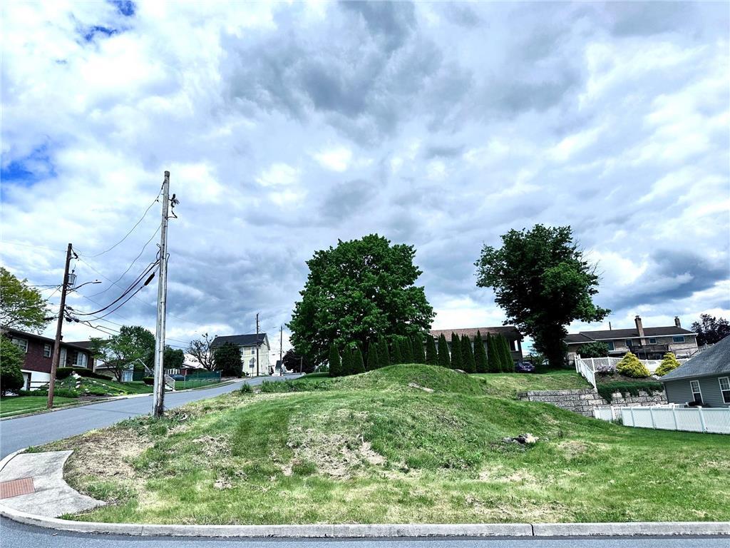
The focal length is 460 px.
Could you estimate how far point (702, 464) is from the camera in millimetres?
10305

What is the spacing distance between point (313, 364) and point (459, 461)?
34.7 meters

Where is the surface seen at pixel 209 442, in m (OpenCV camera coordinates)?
(-3.83, 4.16, 11.41)

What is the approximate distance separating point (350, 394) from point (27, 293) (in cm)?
3624

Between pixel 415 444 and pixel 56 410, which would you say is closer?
pixel 415 444

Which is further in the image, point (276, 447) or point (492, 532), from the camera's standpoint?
point (276, 447)

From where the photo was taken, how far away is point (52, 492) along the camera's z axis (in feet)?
27.7

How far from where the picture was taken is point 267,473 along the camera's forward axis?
31.5ft

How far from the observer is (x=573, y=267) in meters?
46.8

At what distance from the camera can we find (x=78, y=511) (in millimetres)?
7398

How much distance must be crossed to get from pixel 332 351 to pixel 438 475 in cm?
2955

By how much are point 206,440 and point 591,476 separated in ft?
29.0

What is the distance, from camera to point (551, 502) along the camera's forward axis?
24.5 ft

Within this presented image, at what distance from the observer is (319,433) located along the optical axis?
472 inches

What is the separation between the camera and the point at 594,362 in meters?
36.1

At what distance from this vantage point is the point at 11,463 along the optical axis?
10.7 m

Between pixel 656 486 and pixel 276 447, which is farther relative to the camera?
pixel 276 447

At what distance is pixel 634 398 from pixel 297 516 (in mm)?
32907

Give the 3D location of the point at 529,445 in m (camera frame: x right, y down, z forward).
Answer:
(4.76, 4.96, 13.38)

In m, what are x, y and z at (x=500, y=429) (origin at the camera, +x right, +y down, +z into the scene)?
(4.69, 5.36, 15.97)

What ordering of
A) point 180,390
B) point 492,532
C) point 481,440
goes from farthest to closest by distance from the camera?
point 180,390 → point 481,440 → point 492,532

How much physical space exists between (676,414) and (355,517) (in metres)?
22.3

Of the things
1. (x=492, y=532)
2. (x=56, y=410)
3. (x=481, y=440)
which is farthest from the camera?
(x=56, y=410)
